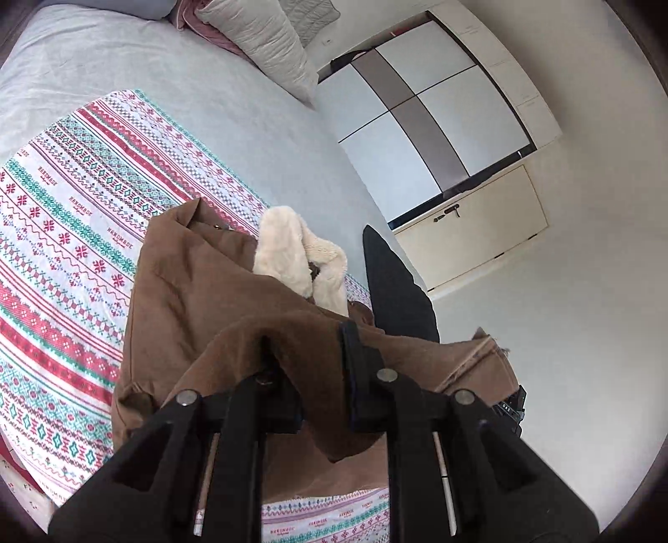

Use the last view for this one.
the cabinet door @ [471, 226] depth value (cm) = 250.8
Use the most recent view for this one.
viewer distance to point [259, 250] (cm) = 39.1
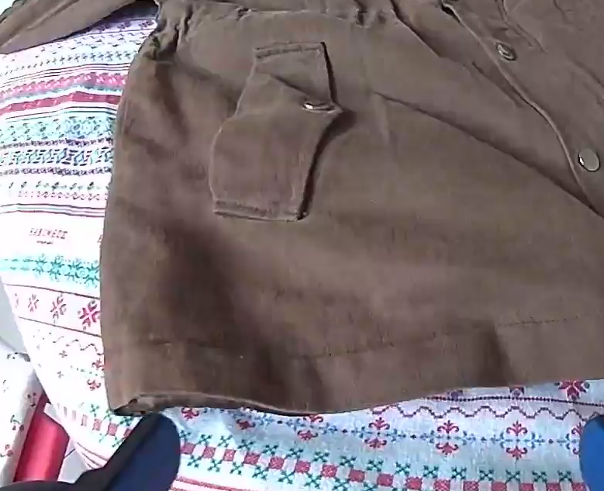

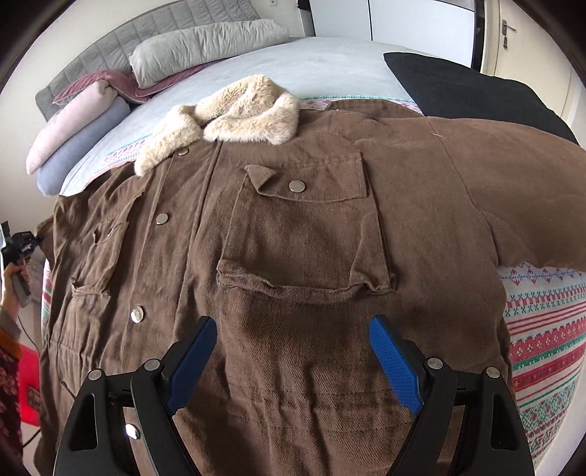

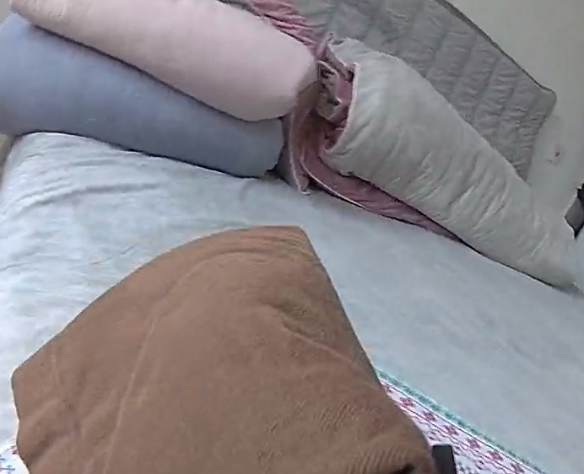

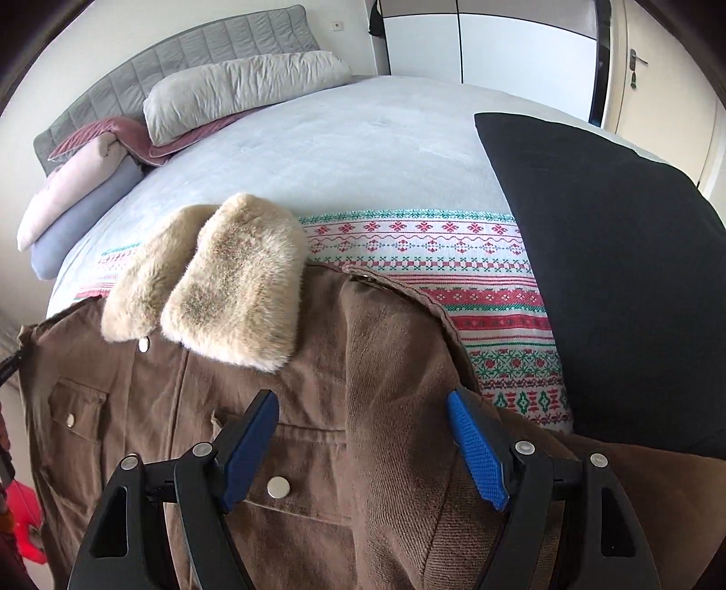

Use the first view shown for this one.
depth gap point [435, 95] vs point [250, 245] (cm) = 137.1
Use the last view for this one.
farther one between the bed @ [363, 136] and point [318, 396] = bed @ [363, 136]
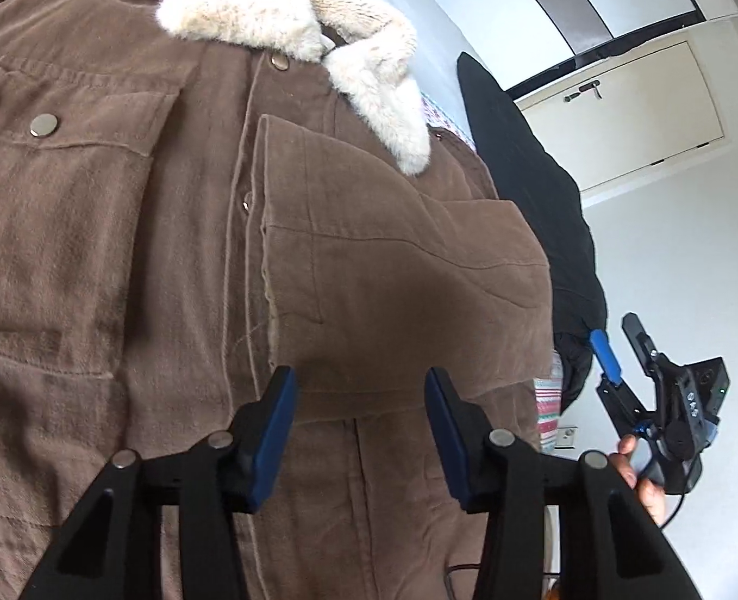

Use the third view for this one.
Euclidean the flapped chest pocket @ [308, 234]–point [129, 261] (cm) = 17.8
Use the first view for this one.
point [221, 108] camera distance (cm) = 55.2
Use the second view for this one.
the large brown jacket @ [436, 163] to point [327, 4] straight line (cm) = 22.0
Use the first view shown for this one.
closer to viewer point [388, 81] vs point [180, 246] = point [180, 246]
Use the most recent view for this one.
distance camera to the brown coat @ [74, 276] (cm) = 8.3
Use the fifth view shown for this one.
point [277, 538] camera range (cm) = 11.6
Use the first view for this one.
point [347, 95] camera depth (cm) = 205.8
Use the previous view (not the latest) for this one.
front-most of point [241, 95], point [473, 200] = point [473, 200]
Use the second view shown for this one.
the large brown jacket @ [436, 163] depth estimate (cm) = 24.2
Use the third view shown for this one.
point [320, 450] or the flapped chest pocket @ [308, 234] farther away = flapped chest pocket @ [308, 234]
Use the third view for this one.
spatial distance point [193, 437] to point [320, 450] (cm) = 8.5
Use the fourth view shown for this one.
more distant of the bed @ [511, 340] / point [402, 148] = point [402, 148]
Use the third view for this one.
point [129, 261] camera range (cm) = 18.4
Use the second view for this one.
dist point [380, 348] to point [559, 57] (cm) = 29.5
